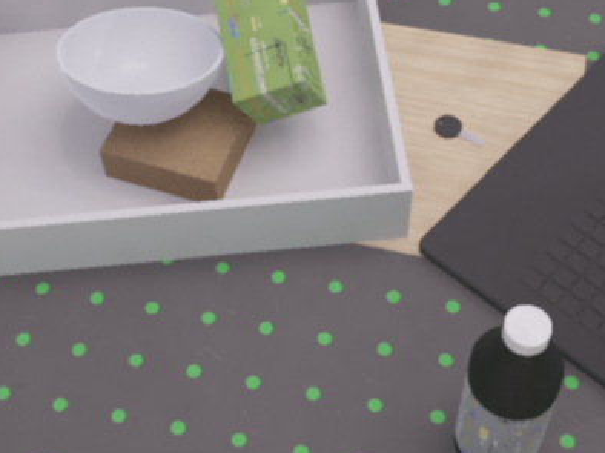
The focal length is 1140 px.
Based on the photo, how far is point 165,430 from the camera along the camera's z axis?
0.942m

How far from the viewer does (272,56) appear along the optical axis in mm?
996

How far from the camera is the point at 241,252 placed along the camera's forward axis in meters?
1.029

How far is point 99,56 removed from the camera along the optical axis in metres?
1.066

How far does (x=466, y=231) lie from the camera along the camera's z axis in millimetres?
1023

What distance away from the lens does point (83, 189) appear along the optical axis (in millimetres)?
1067

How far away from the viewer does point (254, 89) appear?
0.995 meters

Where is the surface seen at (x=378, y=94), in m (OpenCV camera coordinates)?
(0.072, -0.125, 1.078)

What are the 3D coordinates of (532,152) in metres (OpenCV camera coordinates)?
(0.211, -0.069, 1.067)

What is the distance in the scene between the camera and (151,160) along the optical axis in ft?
3.383

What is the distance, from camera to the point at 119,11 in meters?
1.066
